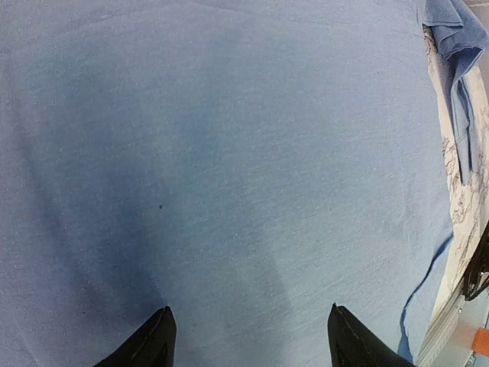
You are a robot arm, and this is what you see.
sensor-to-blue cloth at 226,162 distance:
11.4 centimeters
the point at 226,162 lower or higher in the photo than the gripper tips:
Higher
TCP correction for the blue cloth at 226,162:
Left: 1.1 centimeters / up: 5.0 centimeters
